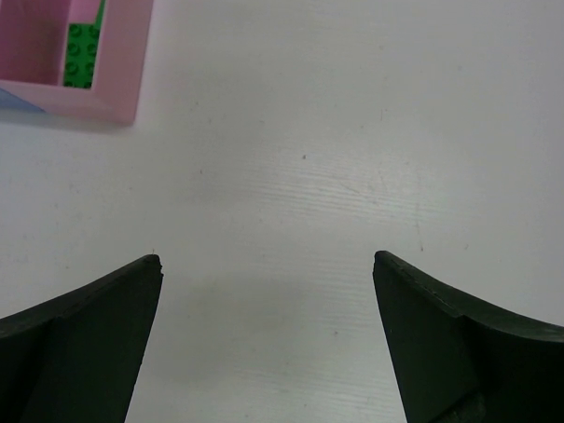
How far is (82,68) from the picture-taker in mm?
296

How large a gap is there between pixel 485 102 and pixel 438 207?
0.329ft

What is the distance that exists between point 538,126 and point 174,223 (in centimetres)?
32.1

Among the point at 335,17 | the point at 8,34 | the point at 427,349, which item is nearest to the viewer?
the point at 427,349

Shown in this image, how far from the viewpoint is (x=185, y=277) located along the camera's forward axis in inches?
11.95

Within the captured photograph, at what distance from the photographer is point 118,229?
305 millimetres

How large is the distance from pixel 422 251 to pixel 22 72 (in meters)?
0.340

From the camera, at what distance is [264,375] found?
300 millimetres

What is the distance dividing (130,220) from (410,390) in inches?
10.25

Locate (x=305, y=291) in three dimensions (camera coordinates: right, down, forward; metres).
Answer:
(0.019, 0.066, 0.304)

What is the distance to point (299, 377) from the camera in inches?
11.81

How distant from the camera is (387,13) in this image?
1.049ft

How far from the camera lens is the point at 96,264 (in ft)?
0.995

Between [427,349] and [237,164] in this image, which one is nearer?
[427,349]

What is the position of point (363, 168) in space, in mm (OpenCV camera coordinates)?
(68, -36, 311)

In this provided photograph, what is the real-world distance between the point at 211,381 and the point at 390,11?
1.146ft

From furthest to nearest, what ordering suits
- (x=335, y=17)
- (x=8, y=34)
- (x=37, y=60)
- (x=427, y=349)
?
(x=335, y=17), (x=37, y=60), (x=8, y=34), (x=427, y=349)

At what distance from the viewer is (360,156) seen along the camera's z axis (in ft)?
1.023

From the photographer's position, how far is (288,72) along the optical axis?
0.315m

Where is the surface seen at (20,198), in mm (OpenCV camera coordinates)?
(-220, -11, 305)

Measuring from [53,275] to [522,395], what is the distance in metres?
0.334

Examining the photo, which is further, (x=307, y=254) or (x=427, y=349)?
(x=307, y=254)
